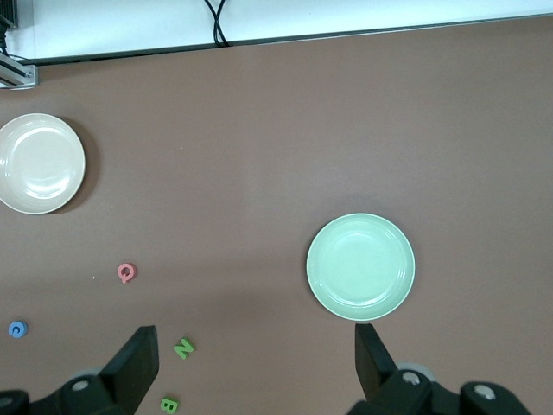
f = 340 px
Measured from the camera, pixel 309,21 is 0.65 meters away.
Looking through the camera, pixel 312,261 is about 0.63 meters away.
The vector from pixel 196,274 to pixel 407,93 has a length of 0.54 meters.
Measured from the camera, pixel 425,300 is 0.63 meters away.
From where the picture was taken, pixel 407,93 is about 0.64 meters away.
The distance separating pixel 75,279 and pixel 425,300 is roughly 0.69 meters.
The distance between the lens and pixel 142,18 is 0.67 meters.
